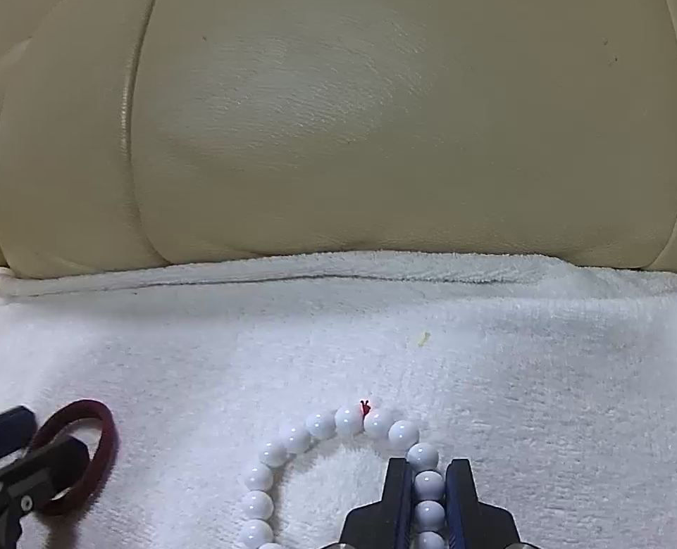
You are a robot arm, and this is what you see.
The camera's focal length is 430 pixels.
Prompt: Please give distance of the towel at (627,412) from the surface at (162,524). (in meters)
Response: 0.165

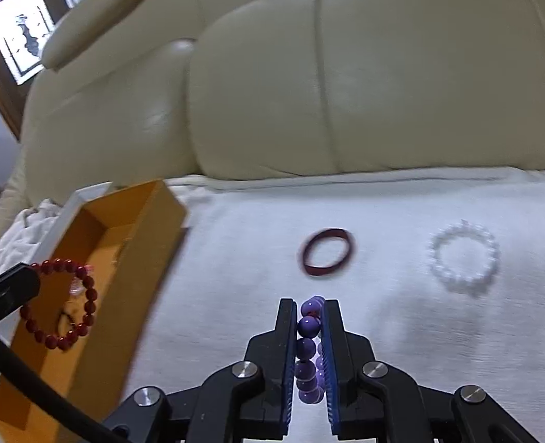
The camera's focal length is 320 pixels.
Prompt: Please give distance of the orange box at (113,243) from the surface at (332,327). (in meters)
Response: 0.425

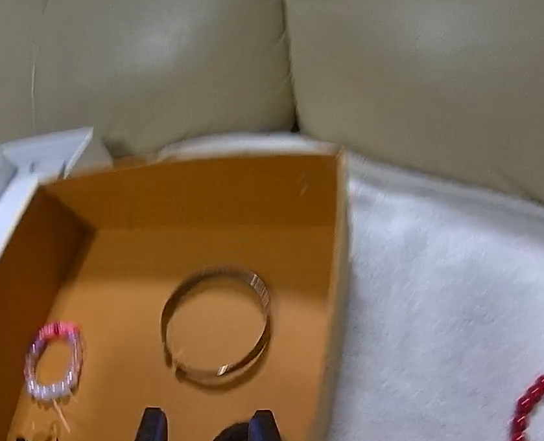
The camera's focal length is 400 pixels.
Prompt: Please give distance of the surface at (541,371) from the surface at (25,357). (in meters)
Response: 0.312

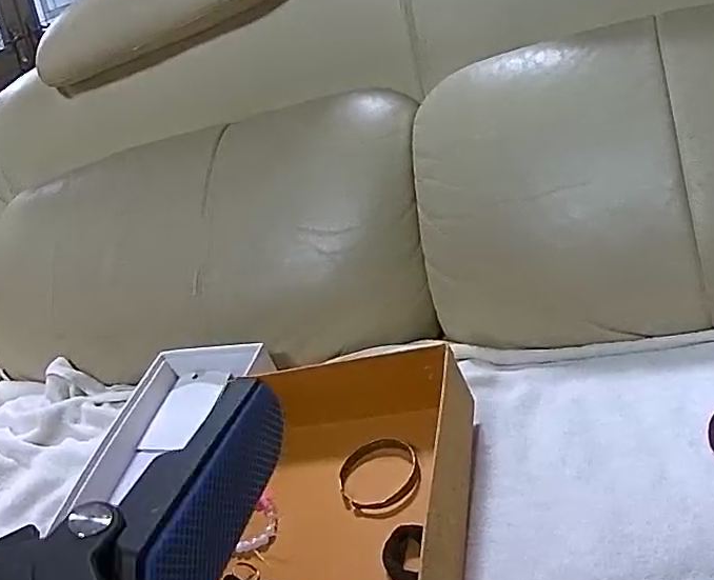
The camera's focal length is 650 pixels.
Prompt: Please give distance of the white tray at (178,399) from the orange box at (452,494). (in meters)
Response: 0.352

